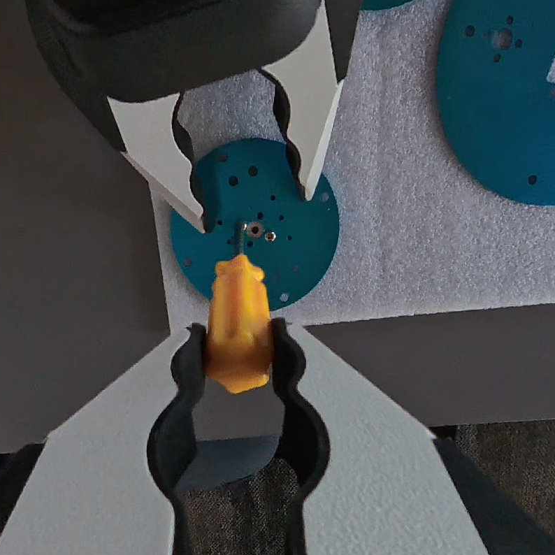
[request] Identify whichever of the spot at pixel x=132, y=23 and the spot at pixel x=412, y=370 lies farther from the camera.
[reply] spot at pixel x=412, y=370
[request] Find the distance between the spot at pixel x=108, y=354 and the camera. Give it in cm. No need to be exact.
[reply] 29
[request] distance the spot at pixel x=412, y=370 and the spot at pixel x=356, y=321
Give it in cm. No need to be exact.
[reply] 4
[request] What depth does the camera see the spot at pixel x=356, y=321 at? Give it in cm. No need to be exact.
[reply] 29
